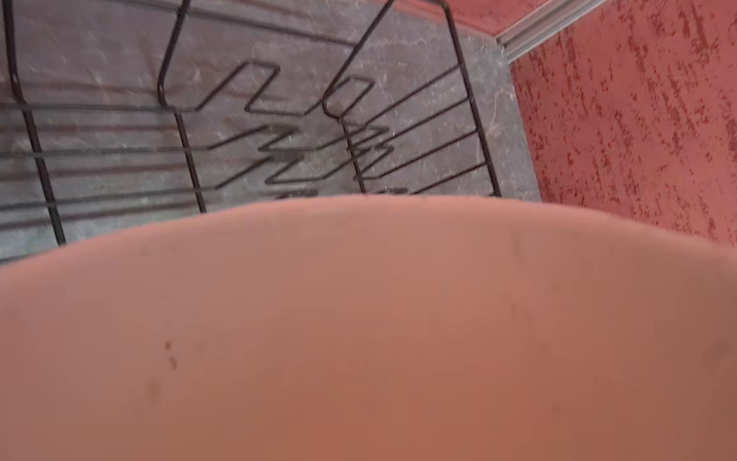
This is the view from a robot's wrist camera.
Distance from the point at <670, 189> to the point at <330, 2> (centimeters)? ~49.5 cm
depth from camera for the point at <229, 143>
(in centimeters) ~33.5 cm
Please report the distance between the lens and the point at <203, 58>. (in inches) ~13.3 in
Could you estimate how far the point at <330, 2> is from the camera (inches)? ~17.7 in
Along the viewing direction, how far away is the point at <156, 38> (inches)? ~12.5 in
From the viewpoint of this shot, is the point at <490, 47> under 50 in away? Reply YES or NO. YES
